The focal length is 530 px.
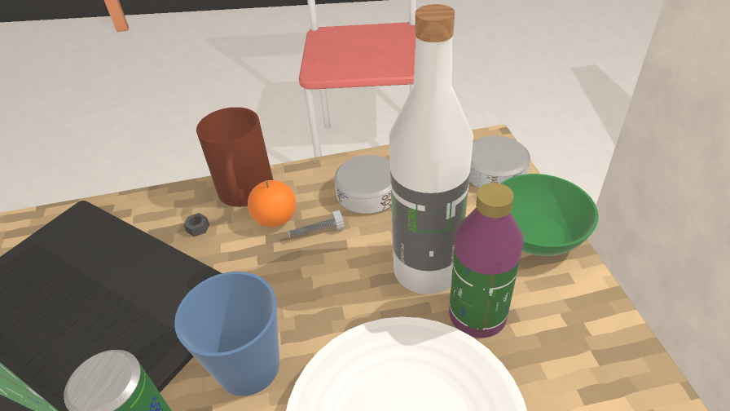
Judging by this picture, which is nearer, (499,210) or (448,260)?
(499,210)

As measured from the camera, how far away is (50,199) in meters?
2.119

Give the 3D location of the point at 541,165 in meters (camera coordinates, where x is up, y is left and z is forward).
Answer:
(0.159, -0.697, 2.093)

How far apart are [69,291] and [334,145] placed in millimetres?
1717

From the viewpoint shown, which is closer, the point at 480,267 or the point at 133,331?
the point at 480,267

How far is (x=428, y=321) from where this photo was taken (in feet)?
1.734

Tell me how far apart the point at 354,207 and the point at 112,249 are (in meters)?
0.299

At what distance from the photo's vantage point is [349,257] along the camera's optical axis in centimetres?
62.8

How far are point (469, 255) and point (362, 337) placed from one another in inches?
5.57

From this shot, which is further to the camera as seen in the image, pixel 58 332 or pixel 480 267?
pixel 58 332

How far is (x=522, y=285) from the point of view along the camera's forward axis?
1.913 feet

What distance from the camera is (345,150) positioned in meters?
2.237

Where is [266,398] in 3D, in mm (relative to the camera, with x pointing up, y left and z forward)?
(-184, 94, 505)

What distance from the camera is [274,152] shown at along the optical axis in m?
2.258

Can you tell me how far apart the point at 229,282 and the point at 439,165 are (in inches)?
8.86

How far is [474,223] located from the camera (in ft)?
1.504

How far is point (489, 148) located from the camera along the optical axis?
70.6 centimetres
